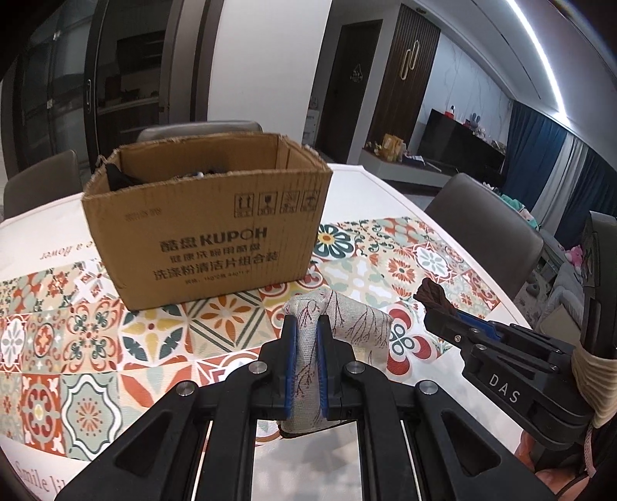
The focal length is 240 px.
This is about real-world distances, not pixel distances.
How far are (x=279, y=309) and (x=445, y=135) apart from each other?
339.2 cm

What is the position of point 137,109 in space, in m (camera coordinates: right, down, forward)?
(-2.164, -1.962, 1.974)

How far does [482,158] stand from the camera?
2899 mm

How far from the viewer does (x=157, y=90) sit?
6.825ft

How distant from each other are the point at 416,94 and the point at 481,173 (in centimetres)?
215.0

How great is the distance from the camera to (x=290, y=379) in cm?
7.2

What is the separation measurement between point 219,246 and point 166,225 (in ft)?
0.18

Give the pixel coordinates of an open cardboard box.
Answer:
(200,227)

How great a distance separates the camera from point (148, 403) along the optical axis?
0.512 ft

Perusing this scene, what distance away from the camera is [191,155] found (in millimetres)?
264

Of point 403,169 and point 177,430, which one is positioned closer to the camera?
point 177,430

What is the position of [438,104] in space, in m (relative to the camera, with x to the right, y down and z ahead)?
(1.708, -2.034, 2.202)

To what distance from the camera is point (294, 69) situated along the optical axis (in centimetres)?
100.9

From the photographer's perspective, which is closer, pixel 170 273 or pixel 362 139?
pixel 170 273

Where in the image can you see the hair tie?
(430,295)

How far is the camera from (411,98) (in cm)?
204.8

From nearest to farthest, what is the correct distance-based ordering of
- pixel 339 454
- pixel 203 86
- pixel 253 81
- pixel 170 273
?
pixel 339 454
pixel 170 273
pixel 203 86
pixel 253 81

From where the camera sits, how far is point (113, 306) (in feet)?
0.71

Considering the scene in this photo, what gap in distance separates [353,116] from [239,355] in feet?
9.97

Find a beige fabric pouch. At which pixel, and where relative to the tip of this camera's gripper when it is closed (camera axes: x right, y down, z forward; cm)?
(358, 323), offset (3.1, 0.1, 0.2)
